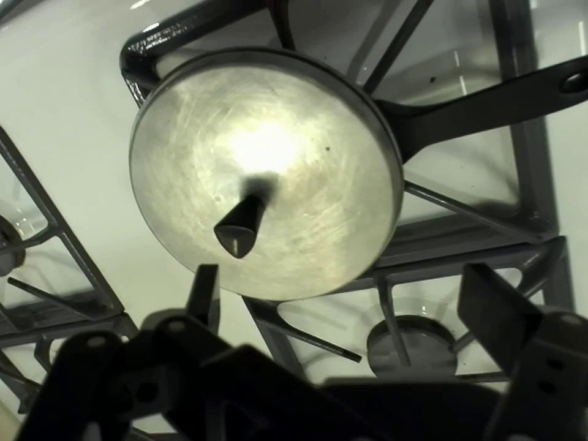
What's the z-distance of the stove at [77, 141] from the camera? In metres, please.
0.376 metres

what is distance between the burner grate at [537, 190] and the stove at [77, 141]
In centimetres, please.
35.9 centimetres

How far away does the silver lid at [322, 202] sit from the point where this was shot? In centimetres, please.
24.2 centimetres

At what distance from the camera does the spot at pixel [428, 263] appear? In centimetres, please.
37.1 centimetres

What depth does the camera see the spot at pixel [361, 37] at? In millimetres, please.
309 millimetres

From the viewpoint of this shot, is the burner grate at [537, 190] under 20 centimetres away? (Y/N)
N

